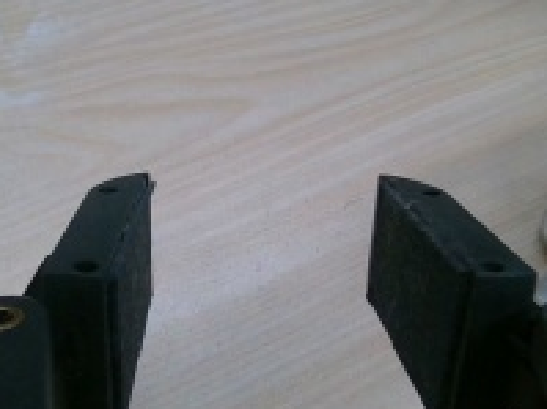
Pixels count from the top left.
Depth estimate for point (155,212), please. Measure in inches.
7.7
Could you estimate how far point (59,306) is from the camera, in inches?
3.0
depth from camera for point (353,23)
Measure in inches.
11.4
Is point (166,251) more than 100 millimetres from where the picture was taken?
Yes
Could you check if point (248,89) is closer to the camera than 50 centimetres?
Yes
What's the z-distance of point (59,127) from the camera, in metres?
0.211
